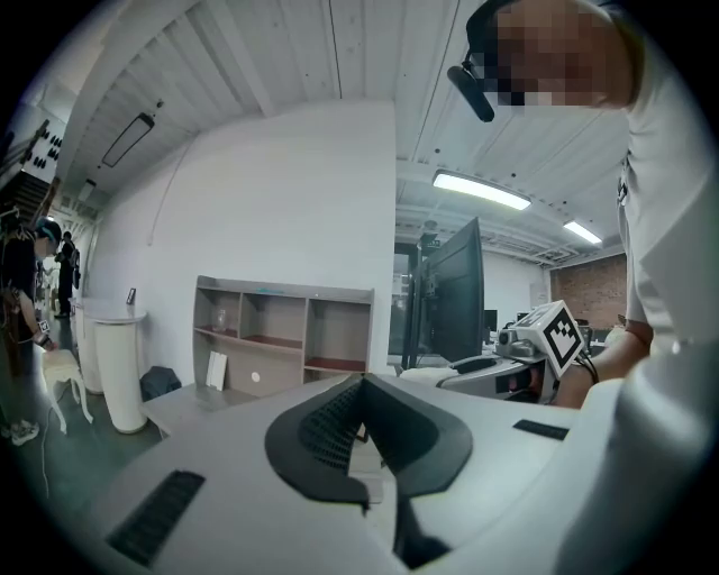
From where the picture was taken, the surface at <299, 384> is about 74.3 centimetres away.
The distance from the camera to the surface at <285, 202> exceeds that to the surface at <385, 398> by 75.6 centimetres.
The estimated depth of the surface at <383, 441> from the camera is 7.7 centimetres.
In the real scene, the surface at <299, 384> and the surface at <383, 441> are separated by 83.6 centimetres, point to point.
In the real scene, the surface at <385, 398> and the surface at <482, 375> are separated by 13.6 centimetres, point to point.
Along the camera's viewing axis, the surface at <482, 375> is 14.4 centimetres out.
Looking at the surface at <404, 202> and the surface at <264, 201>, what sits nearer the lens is the surface at <264, 201>.
